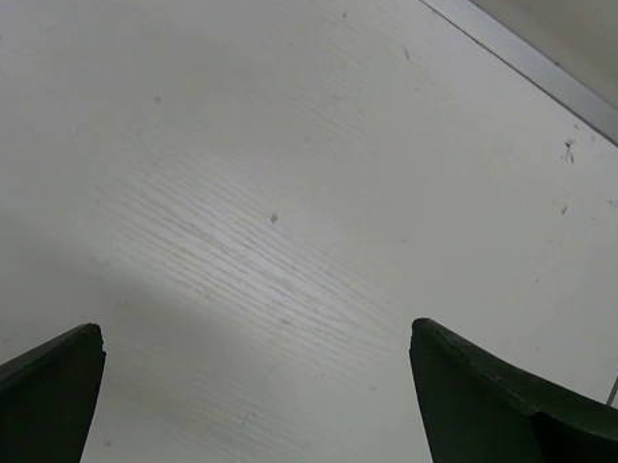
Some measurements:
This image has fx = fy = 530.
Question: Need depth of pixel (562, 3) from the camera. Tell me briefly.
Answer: The estimated depth of pixel (562, 3) from the camera is 36.4 cm.

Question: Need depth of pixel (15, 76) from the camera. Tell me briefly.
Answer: The estimated depth of pixel (15, 76) from the camera is 27.8 cm.

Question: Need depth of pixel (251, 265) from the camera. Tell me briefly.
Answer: The estimated depth of pixel (251, 265) from the camera is 30.7 cm.

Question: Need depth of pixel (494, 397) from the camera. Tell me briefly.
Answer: The estimated depth of pixel (494, 397) from the camera is 9.1 cm.

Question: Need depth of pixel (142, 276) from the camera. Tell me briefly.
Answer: The estimated depth of pixel (142, 276) from the camera is 28.8 cm.

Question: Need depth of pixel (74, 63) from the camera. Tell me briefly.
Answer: The estimated depth of pixel (74, 63) from the camera is 28.8 cm.

